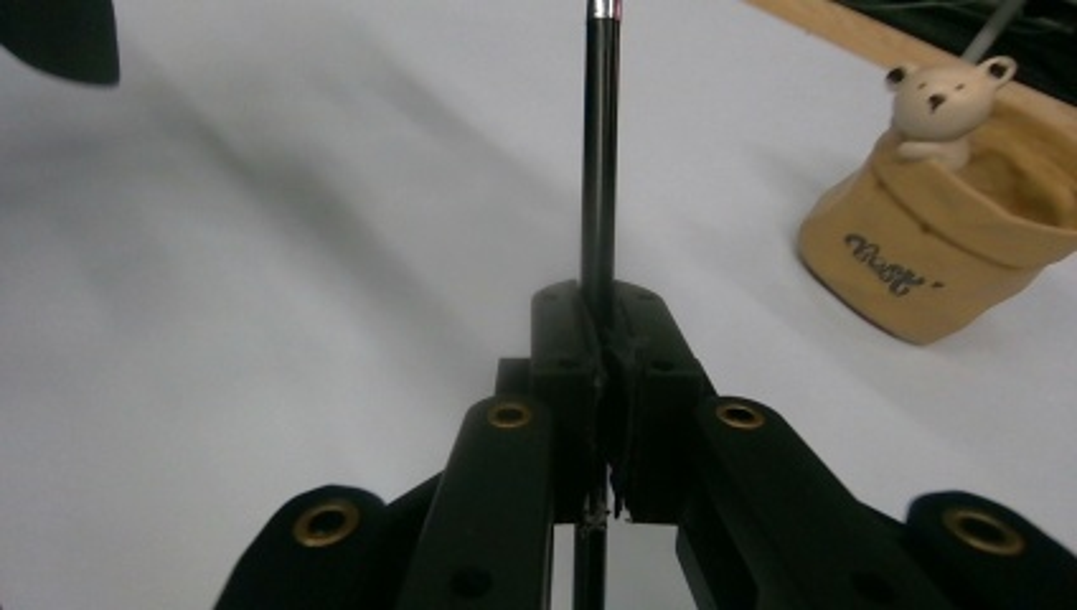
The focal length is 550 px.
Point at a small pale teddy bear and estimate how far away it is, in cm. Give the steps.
Pixel: (943, 95)
Edges: (950, 66), (959, 170)
Span in the image = sqrt((959 - 950)^2 + (170 - 66)^2) = 104 px
Real span ≈ 3.6 cm
Distance from the camera = focal length * real span / span in the image = 550 * 3.6 / 104 = 19.0 cm
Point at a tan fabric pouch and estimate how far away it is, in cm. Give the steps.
Pixel: (928, 240)
Edges: (888, 132), (1010, 295)
Span in the image = sqrt((1010 - 888)^2 + (295 - 132)^2) = 204 px
Real span ≈ 7.6 cm
Distance from the camera = focal length * real span / span in the image = 550 * 7.6 / 204 = 20.5 cm
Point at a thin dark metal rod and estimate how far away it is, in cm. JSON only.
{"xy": [595, 260], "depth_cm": 9.5}
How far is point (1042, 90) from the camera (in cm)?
142.1
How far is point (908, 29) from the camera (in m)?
1.572
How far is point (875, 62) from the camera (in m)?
0.403
